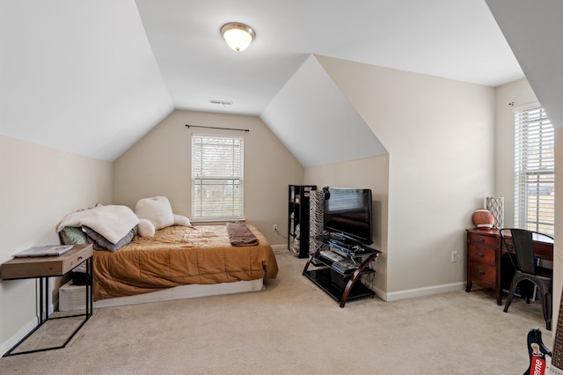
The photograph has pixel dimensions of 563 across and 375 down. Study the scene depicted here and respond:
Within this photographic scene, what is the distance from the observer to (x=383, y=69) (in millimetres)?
2764

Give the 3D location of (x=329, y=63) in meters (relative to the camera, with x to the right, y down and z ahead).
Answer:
(0.48, -1.24, 2.58)

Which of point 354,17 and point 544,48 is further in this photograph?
point 354,17

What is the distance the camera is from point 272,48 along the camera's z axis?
2406 millimetres

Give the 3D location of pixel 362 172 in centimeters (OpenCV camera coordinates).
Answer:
(103, -18, 326)

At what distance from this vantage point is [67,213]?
2807 millimetres

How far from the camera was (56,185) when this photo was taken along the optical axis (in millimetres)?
2602

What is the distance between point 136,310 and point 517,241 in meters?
3.80

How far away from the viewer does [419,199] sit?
299cm

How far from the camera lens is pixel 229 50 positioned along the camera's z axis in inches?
97.0

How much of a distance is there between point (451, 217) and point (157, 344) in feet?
11.1

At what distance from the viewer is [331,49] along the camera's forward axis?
7.93ft

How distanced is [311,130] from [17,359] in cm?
361

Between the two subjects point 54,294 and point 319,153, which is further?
point 319,153

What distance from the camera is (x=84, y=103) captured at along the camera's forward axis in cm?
229

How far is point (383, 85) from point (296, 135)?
168 cm

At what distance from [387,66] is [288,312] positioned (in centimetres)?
276

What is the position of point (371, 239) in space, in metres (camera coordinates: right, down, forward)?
(0.99, 0.57, 2.82)

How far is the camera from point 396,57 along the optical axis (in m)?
2.54

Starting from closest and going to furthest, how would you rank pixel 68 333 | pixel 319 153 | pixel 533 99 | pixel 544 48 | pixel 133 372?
pixel 544 48 < pixel 133 372 < pixel 68 333 < pixel 533 99 < pixel 319 153

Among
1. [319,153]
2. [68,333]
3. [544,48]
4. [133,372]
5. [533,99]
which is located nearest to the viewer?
[544,48]

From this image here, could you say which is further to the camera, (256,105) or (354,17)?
(256,105)

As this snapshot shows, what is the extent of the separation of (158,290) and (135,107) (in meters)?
2.16
